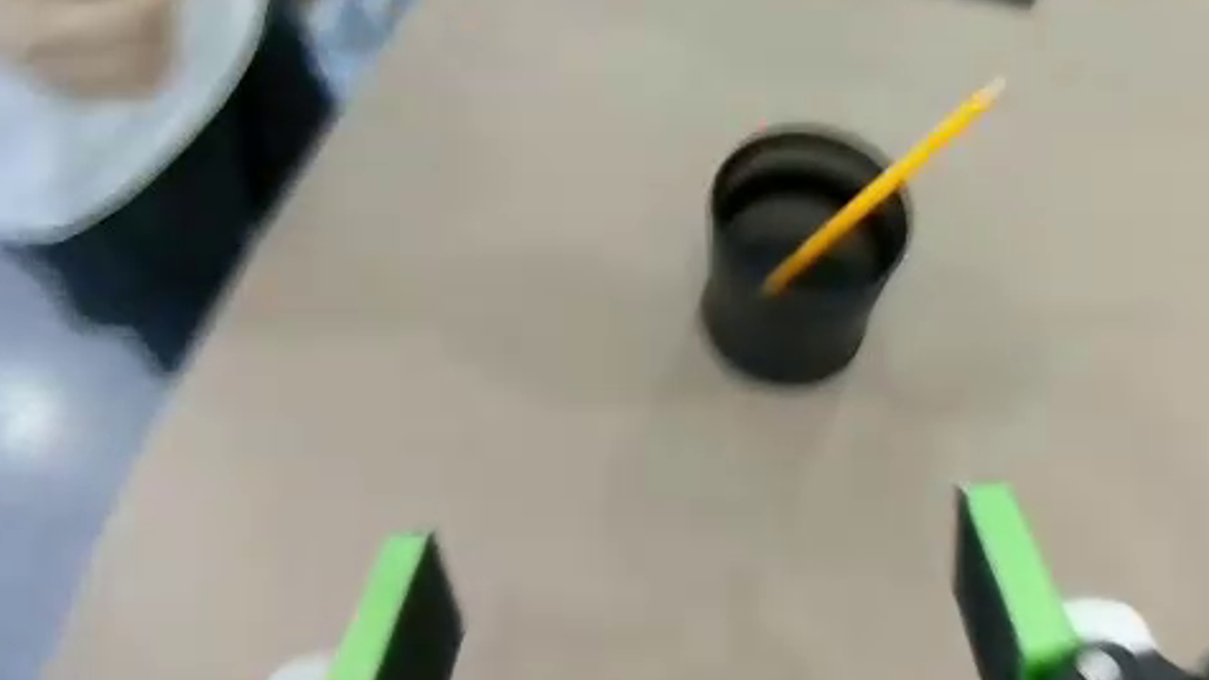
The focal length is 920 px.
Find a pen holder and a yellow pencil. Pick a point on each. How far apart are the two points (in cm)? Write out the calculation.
Pen holder: at (777, 189), depth ≈ 41.0 cm
Yellow pencil: at (805, 253), depth ≈ 37.5 cm
Offset across the image ≈ 3.0 cm
Depth offset = 41.0 - 37.5 = 3.5 cm
Straight-line distance = sqrt(offset across the image^2 + depth offset^2) = sqrt(3.0^2 + 3.5^2) = 4.6 cm
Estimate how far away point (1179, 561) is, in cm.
39.6
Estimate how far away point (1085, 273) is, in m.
0.469
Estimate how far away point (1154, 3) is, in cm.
56.6
